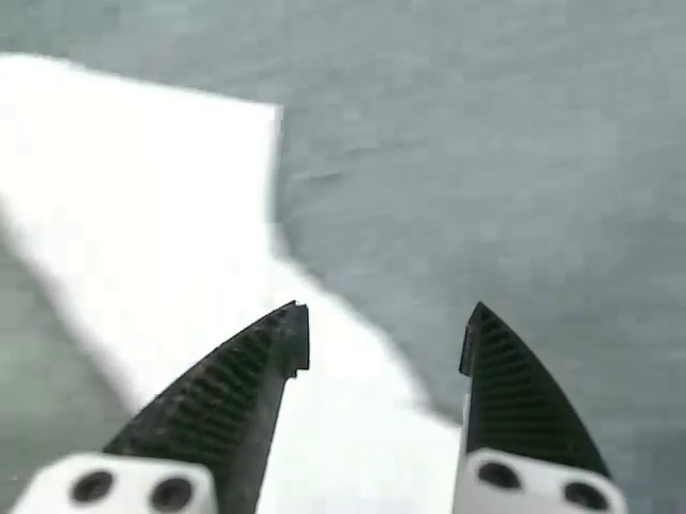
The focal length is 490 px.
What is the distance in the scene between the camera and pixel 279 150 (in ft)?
0.69

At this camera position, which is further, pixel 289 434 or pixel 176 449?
pixel 289 434

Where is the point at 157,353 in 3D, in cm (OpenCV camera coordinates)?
(-8.4, 4.9, 22.9)

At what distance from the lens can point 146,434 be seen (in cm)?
8.6

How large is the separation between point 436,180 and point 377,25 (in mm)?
69

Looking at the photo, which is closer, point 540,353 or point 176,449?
point 176,449

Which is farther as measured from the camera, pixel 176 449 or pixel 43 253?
pixel 43 253

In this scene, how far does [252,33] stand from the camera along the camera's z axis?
0.667ft

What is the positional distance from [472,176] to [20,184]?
19.9 centimetres

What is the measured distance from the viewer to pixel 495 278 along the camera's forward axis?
0.22 meters

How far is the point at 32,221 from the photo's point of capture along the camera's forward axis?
0.22m

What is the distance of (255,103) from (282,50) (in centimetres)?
2.4

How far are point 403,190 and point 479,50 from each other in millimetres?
65

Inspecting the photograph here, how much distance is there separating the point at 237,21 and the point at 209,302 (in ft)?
0.40

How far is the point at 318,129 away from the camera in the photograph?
0.21 metres

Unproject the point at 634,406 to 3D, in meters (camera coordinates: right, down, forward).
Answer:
(0.141, 0.075, 0.232)

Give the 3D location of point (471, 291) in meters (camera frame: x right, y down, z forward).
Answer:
(0.061, 0.019, 0.222)

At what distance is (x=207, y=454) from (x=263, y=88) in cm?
16.2

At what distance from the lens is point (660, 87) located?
20.6 cm

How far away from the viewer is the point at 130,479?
7.2cm

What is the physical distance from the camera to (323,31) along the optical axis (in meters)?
0.20
